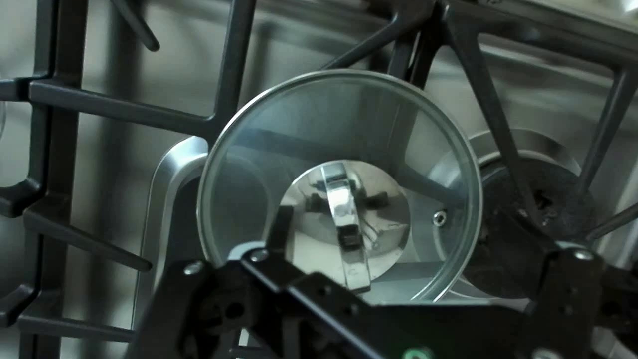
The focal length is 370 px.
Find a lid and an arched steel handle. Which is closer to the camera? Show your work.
Lid: at (331, 147), depth ~ 22.6 cm
Arched steel handle: at (333, 171), depth ~ 18.7 cm
Compare the depths: 18.7 < 22.6
Answer: arched steel handle
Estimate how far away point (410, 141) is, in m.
0.23
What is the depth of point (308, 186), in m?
0.19
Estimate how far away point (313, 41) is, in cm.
27.0
